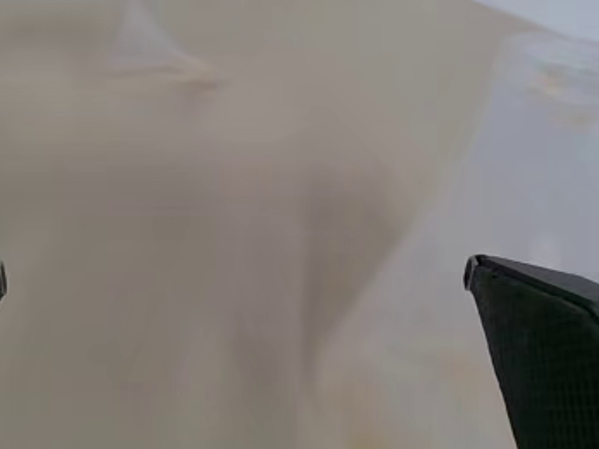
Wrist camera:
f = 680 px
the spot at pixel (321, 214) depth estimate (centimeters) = 33
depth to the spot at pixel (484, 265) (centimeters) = 10
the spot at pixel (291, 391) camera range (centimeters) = 24
